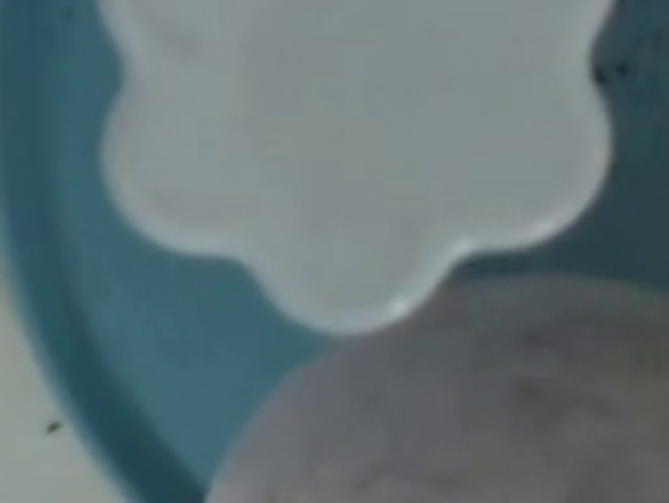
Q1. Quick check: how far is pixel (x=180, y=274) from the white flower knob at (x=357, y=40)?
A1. Roughly 147 mm.

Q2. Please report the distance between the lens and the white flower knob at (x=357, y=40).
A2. Roughly 99 mm.

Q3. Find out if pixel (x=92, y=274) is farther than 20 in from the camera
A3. No.

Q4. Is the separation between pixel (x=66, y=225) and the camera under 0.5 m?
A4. Yes.

